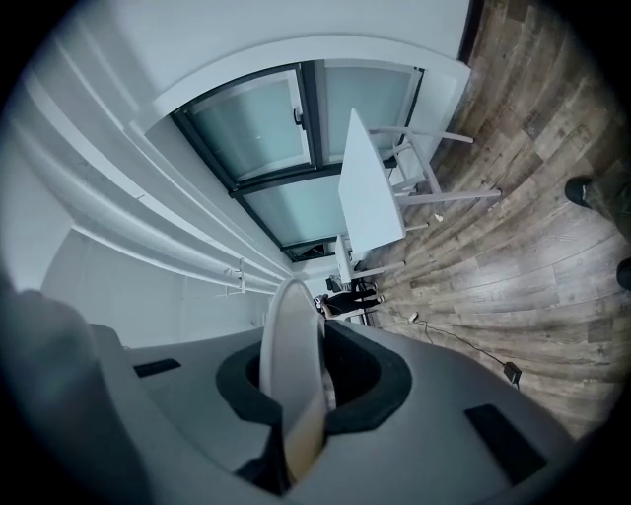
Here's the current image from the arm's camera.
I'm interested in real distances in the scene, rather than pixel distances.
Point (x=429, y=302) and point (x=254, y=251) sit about 7 feet from each other.
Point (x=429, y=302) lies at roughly 4 feet from the camera.
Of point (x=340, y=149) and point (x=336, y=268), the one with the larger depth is point (x=336, y=268).
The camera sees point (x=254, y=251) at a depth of 7 feet.
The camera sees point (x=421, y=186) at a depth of 4 feet.
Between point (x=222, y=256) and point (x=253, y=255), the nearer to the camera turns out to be point (x=222, y=256).
